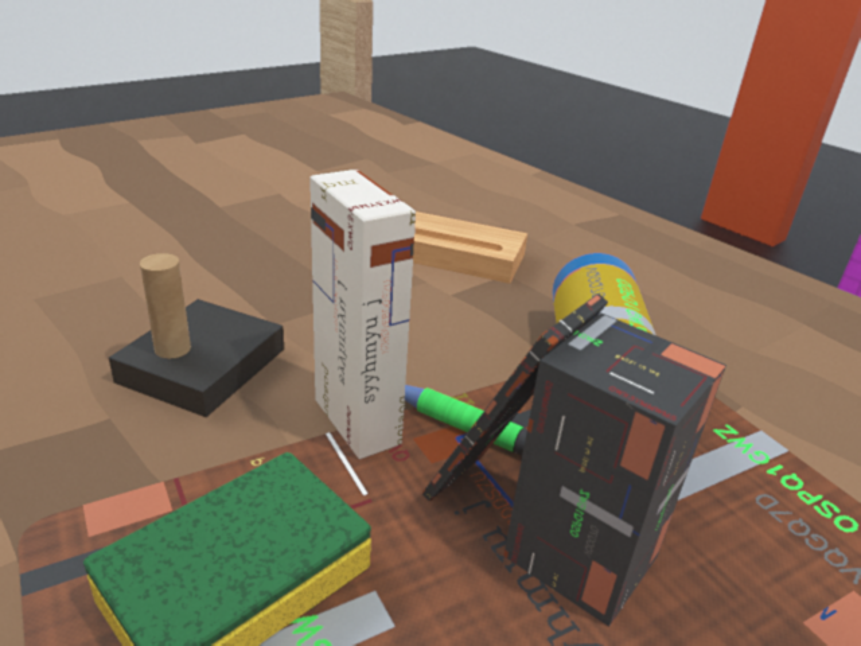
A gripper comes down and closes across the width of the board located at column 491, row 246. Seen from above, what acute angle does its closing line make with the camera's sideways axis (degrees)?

74

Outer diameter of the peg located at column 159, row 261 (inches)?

0.7

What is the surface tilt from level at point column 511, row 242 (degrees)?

1

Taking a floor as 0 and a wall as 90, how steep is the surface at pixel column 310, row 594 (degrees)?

90

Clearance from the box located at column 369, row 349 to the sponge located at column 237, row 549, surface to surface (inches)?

1.4

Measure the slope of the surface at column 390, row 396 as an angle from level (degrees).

90

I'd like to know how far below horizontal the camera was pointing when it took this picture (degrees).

32

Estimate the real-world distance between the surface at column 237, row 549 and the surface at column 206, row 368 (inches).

5.2

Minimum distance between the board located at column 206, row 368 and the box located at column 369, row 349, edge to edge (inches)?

1.7

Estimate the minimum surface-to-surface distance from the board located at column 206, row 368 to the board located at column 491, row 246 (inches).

5.6

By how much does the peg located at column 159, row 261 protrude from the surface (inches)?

2.1

